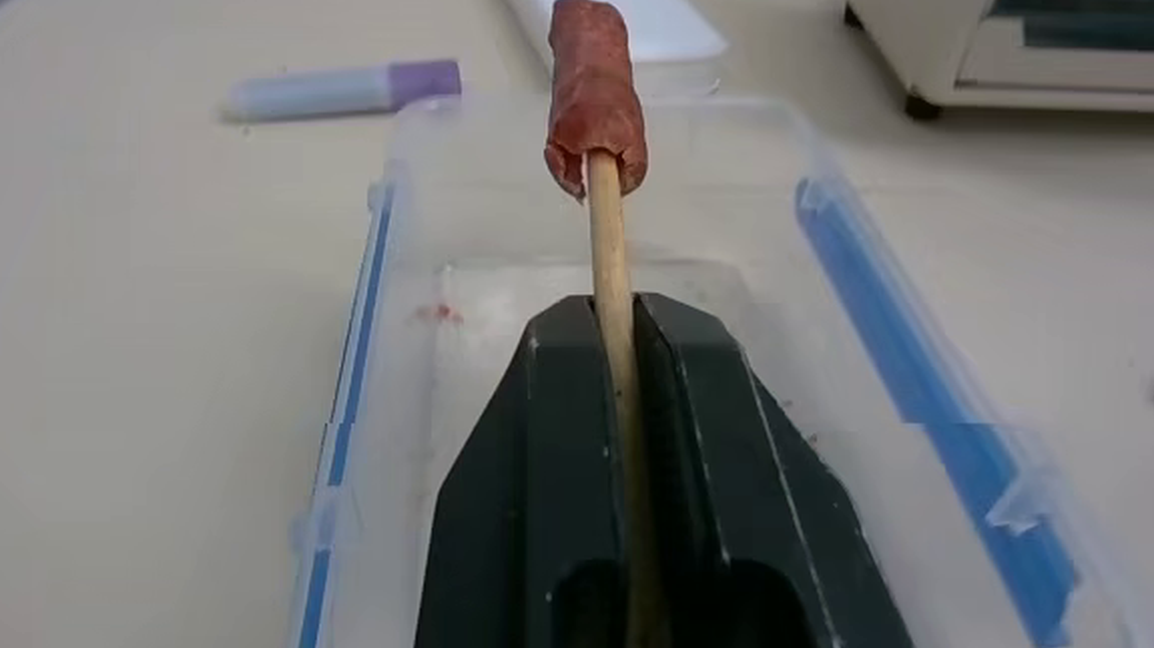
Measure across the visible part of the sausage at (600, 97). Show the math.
Physical span ≈ 1.4 cm
Endpoints: (552, 97), (637, 97)
Apparent span = 637 - 552 = 85 px
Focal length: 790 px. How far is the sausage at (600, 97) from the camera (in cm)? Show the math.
Depth = focal length · physical span / apparent span = 790 · 1.4 / 85 = 13.0 cm
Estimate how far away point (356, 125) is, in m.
0.364
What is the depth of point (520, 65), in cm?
41.6
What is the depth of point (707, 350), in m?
0.075
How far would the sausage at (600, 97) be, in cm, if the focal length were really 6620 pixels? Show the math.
Depth = focal length · physical span / apparent span = 6620 · 1.4 / 85 = 109.0 cm
